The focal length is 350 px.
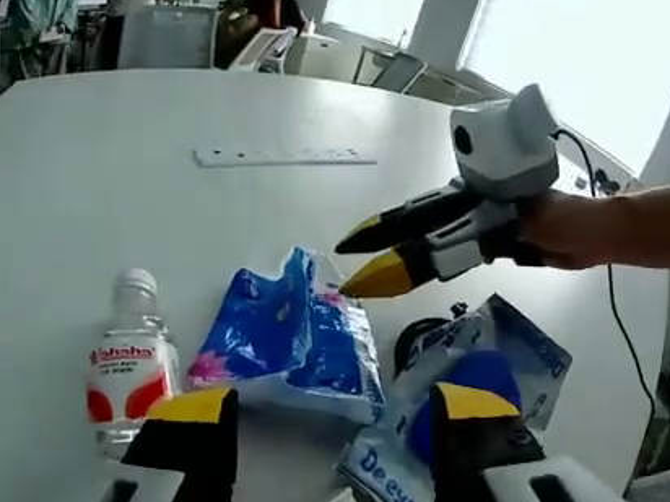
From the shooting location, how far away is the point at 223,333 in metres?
0.21

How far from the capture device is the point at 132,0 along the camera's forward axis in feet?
5.09

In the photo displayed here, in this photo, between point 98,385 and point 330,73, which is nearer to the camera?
point 98,385

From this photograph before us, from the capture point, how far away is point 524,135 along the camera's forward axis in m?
0.20

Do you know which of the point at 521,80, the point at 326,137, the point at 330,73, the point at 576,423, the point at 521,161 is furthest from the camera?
the point at 330,73

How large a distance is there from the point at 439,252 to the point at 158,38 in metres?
1.60

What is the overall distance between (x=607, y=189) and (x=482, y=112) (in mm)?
1544

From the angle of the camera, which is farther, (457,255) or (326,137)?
(326,137)

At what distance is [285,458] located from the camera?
17.4 cm

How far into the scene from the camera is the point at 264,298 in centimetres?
25.3

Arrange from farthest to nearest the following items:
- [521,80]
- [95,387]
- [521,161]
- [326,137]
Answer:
[521,80] > [326,137] > [521,161] > [95,387]

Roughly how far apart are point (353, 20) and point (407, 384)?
14.050 feet

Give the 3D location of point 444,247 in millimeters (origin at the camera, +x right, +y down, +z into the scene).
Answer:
(70, -2, 211)

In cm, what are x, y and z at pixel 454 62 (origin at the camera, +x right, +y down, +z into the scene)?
(102.8, -160.7, 249.4)

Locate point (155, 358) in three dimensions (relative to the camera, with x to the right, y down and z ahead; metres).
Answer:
(-0.088, 0.053, 0.147)

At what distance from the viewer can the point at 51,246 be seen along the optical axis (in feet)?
0.76

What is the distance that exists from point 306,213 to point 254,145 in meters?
0.18

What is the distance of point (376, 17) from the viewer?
3.14 meters

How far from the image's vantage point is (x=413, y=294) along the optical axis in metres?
0.32

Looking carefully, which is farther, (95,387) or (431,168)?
(431,168)

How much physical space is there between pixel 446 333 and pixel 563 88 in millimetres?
2552

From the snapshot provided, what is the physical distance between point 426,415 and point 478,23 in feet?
10.15

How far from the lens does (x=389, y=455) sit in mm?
168
